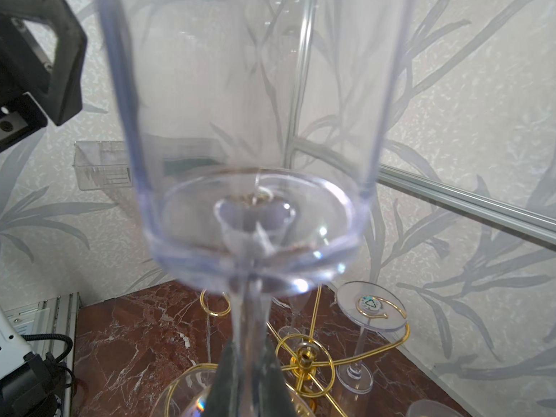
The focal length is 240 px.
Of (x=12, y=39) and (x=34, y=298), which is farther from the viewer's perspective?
(x=34, y=298)

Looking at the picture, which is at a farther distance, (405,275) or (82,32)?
(405,275)

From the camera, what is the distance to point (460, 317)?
586 mm

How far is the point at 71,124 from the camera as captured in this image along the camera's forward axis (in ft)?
1.65

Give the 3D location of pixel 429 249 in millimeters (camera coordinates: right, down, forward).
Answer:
(344, 90, 613)

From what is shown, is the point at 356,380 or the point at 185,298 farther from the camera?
the point at 185,298

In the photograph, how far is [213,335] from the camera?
0.60m

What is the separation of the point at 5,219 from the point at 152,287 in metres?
0.39

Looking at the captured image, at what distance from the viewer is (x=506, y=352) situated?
1.749 feet

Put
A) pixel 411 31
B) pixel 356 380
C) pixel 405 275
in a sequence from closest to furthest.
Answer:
pixel 356 380, pixel 411 31, pixel 405 275

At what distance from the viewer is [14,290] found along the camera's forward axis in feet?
1.78

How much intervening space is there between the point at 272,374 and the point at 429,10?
0.70m

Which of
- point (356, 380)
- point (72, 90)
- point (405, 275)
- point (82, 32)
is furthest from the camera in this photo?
point (405, 275)

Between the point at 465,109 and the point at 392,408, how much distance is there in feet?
1.90

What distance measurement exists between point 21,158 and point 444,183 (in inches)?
36.08

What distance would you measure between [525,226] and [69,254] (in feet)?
3.24

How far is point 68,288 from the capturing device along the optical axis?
0.62m

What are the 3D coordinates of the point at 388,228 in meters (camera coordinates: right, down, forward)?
(0.285, 0.051, 0.683)

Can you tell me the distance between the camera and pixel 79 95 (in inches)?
4.66

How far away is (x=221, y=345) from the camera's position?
22.87 inches

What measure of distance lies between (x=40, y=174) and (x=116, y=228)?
216 millimetres

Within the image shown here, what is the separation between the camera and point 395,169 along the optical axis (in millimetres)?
631

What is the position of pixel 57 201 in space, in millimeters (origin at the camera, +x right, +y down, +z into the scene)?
(-551, -17, 535)
